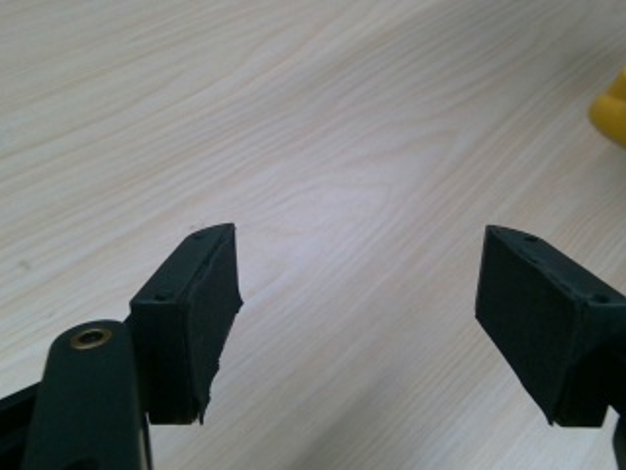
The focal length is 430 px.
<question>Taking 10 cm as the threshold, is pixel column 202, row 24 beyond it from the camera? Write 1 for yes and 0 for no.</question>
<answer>1</answer>
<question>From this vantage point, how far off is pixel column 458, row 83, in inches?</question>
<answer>The depth is 10.1 in.</answer>
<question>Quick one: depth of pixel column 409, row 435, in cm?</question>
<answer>Pixel column 409, row 435 sits about 14.7 cm away.</answer>
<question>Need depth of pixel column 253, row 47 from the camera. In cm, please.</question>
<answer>That's 27.1 cm.</answer>
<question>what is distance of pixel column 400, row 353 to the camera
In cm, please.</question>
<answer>The camera is 16.3 cm from pixel column 400, row 353.</answer>
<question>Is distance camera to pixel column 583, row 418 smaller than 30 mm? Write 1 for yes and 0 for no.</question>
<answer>0</answer>
